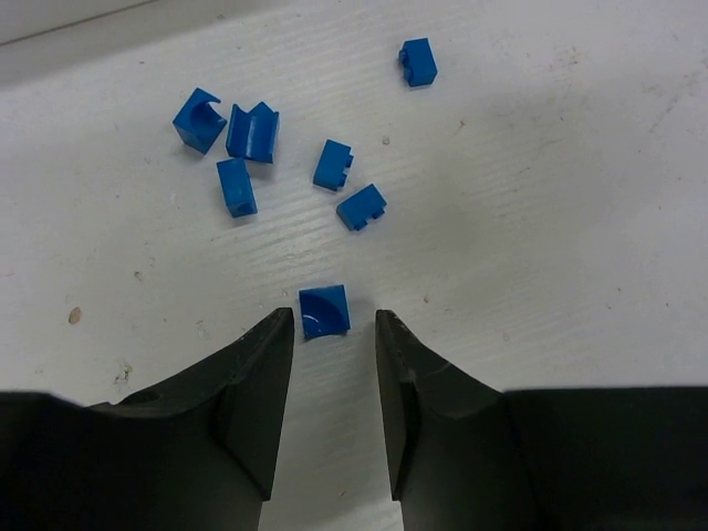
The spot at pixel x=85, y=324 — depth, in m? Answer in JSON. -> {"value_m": 0.147}
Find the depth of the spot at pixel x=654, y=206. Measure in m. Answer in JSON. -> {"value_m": 0.181}
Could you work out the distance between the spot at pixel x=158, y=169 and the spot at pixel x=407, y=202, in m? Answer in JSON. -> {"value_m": 0.094}
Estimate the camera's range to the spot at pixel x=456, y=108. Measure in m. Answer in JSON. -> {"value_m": 0.177}
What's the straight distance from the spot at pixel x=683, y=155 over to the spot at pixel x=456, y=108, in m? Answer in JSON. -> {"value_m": 0.103}
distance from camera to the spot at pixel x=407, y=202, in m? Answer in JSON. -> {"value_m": 0.168}
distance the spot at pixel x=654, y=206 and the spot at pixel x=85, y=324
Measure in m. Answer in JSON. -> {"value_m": 0.226}
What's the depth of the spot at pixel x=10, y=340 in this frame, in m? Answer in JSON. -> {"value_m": 0.143}
